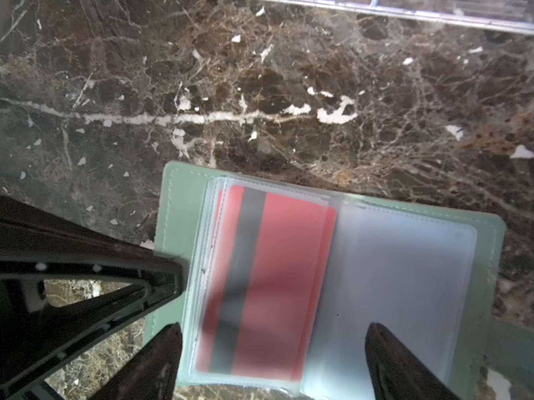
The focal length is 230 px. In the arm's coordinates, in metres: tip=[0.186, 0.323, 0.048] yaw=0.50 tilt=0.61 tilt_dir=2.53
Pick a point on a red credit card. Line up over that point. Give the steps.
Red credit card: at (275, 230)
Spot straight below the gripper: (282, 315)
Offset right in the picture ~ -0.003 m
Offset up in the picture ~ 0.040 m
Picture right, in the arm's axes = (cos(yaw), sin(yaw)) = (cos(0.50), sin(0.50)) = (0.878, 0.479)
Picture up, in the arm's axes = (-sin(yaw), cos(yaw)) = (-0.479, 0.878)
Move = offset right * picture right + offset up * picture up = -0.003 * (0.878, 0.479) + 0.040 * (-0.479, 0.878) = (-0.022, 0.034) m
Target = tip + move = (0.186, 0.323) + (-0.022, 0.034) = (0.164, 0.357) m
Length of the move = sqrt((-0.022)**2 + 0.034**2) = 0.040 m
Lined up to begin with (within 0.02 m)? 0.040 >= 0.02, so no
